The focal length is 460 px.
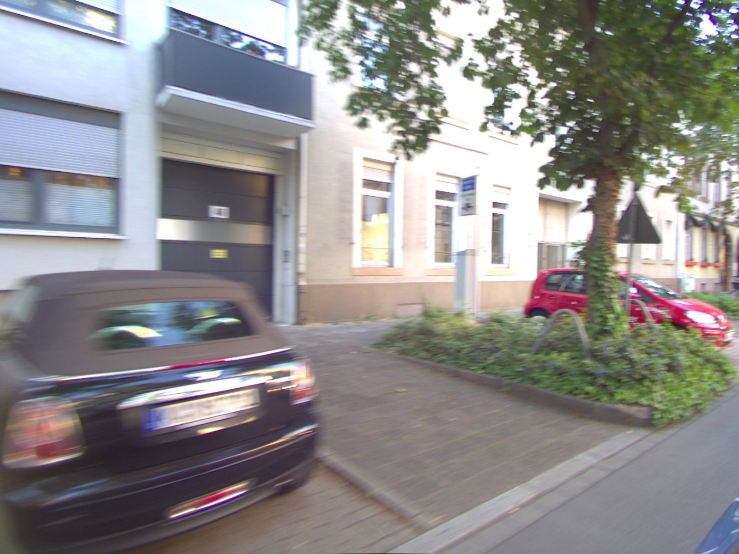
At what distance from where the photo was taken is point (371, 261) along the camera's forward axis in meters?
11.0

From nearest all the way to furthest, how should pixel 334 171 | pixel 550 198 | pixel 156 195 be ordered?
1. pixel 156 195
2. pixel 334 171
3. pixel 550 198

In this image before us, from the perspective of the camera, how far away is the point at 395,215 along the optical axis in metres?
11.2

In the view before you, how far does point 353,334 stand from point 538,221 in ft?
33.7

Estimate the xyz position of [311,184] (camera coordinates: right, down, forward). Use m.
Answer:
(-1.22, -1.88, 9.65)

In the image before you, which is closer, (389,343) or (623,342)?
(623,342)

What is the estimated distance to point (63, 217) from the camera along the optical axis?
7174 millimetres

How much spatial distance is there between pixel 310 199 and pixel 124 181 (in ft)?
11.4

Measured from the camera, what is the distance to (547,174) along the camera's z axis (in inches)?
269

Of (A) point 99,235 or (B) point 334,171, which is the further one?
(B) point 334,171

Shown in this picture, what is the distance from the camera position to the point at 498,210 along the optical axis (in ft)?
45.4

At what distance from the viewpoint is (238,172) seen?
30.7 feet

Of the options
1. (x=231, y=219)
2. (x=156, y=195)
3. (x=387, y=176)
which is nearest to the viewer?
(x=156, y=195)

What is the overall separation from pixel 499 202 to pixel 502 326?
9.57m

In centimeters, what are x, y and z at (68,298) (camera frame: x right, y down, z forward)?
(-155, 10, 240)

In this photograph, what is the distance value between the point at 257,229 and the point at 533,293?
5952 millimetres

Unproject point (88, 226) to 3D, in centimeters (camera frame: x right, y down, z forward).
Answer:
(-438, -76, 730)

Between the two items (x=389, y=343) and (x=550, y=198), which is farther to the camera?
(x=550, y=198)

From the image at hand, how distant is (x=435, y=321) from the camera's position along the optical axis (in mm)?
7746

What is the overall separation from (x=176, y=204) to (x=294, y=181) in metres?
2.29

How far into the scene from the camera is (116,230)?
7.54 meters

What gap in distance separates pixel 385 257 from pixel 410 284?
89 cm

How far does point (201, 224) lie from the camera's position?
8911 millimetres
